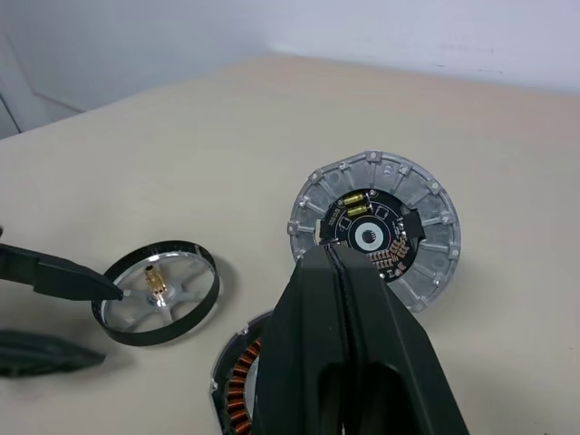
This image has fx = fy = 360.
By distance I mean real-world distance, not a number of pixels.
Measured point to point, pixel (x=50, y=365) and pixel (x=259, y=285) are 5 in apart.
Pixel (x=50, y=365) is at a depth of 8 in.
When pixel (x=311, y=229) and pixel (x=90, y=309) are compared by camera distance, the farther is pixel (x=90, y=309).
Judging by eye, pixel (x=72, y=349) is 8 in from the camera.
distance from pixel (x=72, y=349) to pixel (x=90, y=309) is roughly 2 in
The distance between the lens and pixel (x=192, y=275) is 10 in.
